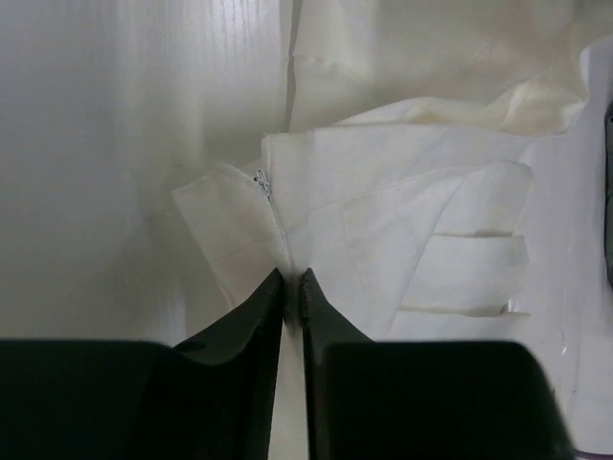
Q1. depth of the surface at x=270, y=73
A1. 184 millimetres.

Q2. depth of the surface at x=43, y=168
A2. 132 millimetres.

Q3. depth of the surface at x=152, y=126
A3. 153 millimetres.

Q4. depth of the surface at x=381, y=103
A4. 224 millimetres.

Q5. depth of the surface at x=516, y=61
A5. 305 millimetres.

Q6. depth of the surface at x=462, y=206
A6. 279 millimetres.

Q7. How far off is the surface at x=124, y=187 from whoever took this picture?
A7. 148 millimetres.

Q8. Distance of the surface at x=124, y=187 relative to the surface at x=381, y=103?
A8. 152 millimetres.

